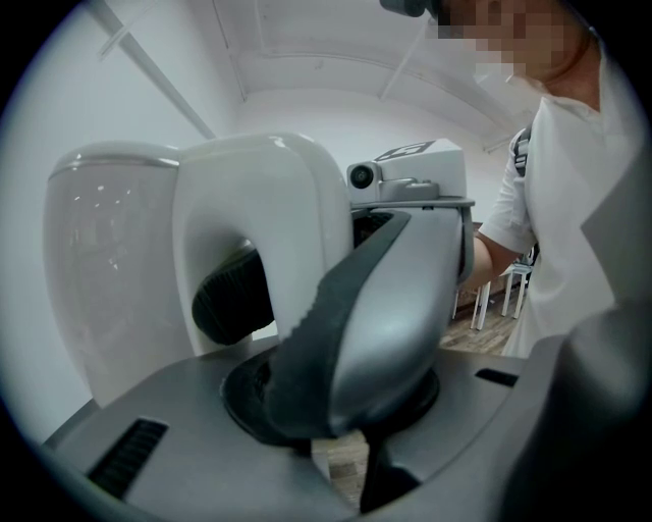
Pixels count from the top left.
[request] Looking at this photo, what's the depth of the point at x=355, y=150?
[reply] About 1.38m
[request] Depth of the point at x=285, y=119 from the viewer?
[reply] About 1.26m
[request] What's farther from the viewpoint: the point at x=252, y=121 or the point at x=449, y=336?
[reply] The point at x=449, y=336
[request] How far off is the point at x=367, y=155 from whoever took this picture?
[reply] About 1.41m
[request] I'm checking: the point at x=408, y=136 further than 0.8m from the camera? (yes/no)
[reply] Yes
